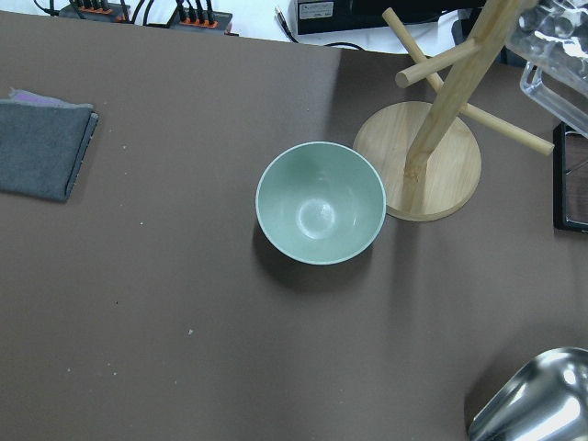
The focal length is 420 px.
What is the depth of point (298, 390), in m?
0.439
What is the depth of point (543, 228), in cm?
48.1
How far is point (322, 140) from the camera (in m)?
0.519
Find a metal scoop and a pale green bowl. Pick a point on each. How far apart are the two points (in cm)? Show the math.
Metal scoop: pixel (542, 404), depth ~ 41.5 cm
Pale green bowl: pixel (322, 197), depth ~ 48.7 cm
Difference across the image ~ 29.7 cm
Depth difference = 48.7 - 41.5 = 7.2 cm
Total distance = sqrt(difference across the image**2 + depth difference**2) = sqrt(29.7**2 + 7.2**2) = 30.6 cm
